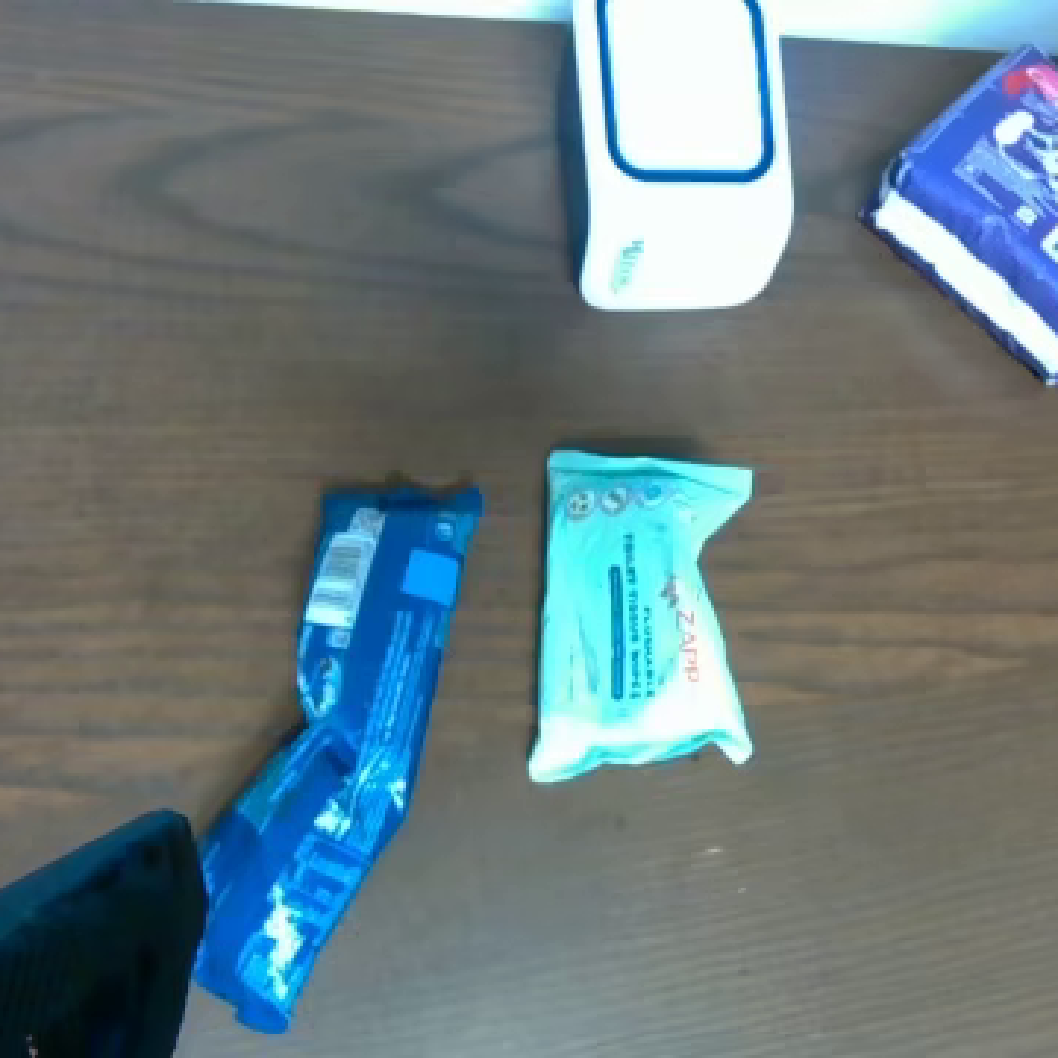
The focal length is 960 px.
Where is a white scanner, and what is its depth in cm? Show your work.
Position in the image: (680, 57)
Opposite edges: (585, 155), (785, 150)
Apparent span = √((785 − 585)² + (155 − 150)²) = 200 px
Real span ≈ 8.5 cm
Distance from the camera = focal length × real span ÷ apparent span = 960 × 8.5 ÷ 200 = 40.8 cm
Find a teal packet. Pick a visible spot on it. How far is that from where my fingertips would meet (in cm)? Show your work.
Where the fingertips would meet: pixel (642, 869), depth ≈ 9.5 cm
Teal packet: pixel (639, 703), depth ≈ 34.2 cm
Ahead = object depth − fingertip depth = 34.2 − 9.5 = 24.7 cm
Right of the fingertips ≈ -0.4 cm
Down from the fingertips ≈ 2.8 cm
Total distance = √(ahead² + right² + down²) = √(24.7² + (-0.4)² + 2.8²) = 24.9 cm
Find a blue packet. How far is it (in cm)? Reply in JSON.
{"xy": [1033, 207], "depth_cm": 44.1}
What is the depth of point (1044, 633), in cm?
43.4
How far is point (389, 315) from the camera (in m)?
0.407
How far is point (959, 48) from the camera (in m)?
0.544
